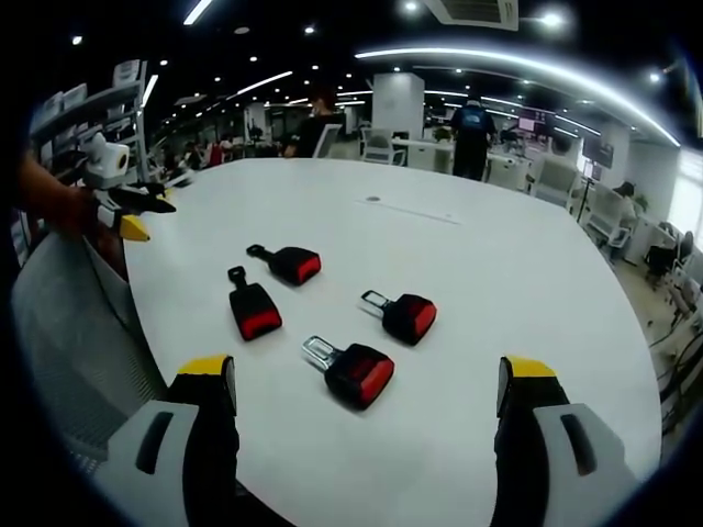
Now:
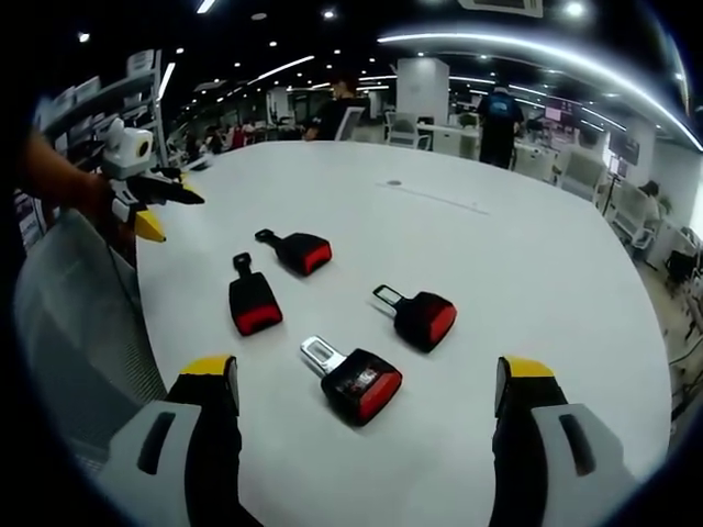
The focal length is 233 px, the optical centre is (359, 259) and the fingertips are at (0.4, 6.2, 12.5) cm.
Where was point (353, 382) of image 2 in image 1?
[354, 370]
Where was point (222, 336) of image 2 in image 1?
[225, 341]
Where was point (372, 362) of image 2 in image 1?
[369, 353]
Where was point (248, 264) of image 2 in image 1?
[243, 276]
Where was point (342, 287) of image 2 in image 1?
[332, 294]
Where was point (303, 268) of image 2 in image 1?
[296, 278]
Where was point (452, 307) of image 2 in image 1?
[432, 306]
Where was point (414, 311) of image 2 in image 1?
[399, 311]
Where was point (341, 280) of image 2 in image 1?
[330, 288]
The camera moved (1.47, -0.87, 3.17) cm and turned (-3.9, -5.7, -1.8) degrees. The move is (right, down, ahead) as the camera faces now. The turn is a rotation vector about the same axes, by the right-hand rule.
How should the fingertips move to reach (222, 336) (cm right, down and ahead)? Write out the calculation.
Match in image 1: (225, 341)
Lens distortion: large, but it mostly cancels out here
With the camera's turn undone = (225, 341) rotated by (3.9, 5.7, 1.8) degrees = (254, 316)
Disparity in x = 254 - 222 = 32 px
Pixels from centre = 254 - 359 = -105 px
Depth = (focal length × move right - pixels from centre × move ahead) / disparity = (233 × 1.47 - (-105) × 3.17) / 32 = (342.51 - (-332.85)) / 32 = 675.36 / 32 = 21.1 cm
Right of the camera ≈ -14.8 cm
Down from the camera ≈ 8.4 cm
From the fingertips = (right, down, depth) - fingertips = (-14.8, 8.4, 21.1) - (0.4, 6.2, 12.5) = (-15.2, 2.2, 8.6) cm
Is that point where the fingertips would close? no
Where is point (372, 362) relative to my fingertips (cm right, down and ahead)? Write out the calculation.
Match in image 1: (369, 353)
Lens distortion: small
With the camera's turn undone = (369, 353) rotated by (3.9, 5.7, 1.8) degrees = (389, 336)
Disparity in y = 336 - 362 = -26 px
Pixels from centre = 336 - 259 = 77 px
Depth = (focal length × move down - pixels from centre × move ahead) / disparity = (233 × (-0.87) - 77 × 3.17) / (-26) = (-202.71 - 244.09) / (-26) = -446.8 / (-26) = 17.2 cm
Right of the camera ≈ 1.1 cm
Down from the camera ≈ 8.3 cm
From the fingertips = (right, down, depth) - fingertips = (1.1, 8.3, 17.2) - (0.4, 6.2, 12.5) = (0.7, 2.1, 4.7) cm
Is that point where the fingertips would close? no
